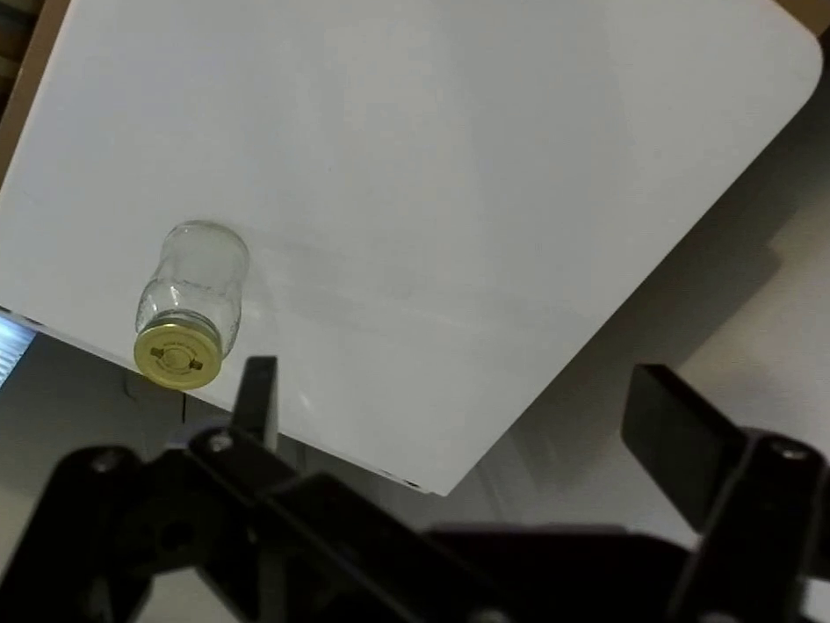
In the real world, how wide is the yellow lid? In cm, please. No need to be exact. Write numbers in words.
Six centimetres
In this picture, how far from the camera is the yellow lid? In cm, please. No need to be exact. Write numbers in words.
Forty-eight centimetres
